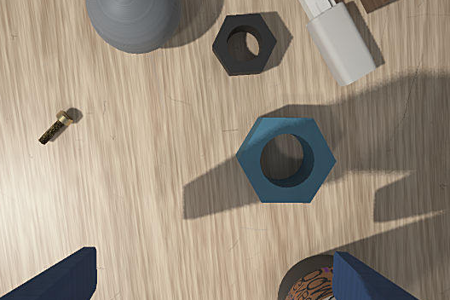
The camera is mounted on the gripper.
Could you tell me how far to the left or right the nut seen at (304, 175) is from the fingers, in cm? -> 4.2cm right
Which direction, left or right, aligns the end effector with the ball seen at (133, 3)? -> Left
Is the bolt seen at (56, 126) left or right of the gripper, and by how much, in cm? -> 7.7cm left
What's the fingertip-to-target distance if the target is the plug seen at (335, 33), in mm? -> 114mm
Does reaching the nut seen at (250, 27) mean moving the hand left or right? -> Right
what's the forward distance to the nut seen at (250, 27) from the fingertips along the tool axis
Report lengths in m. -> 0.037m
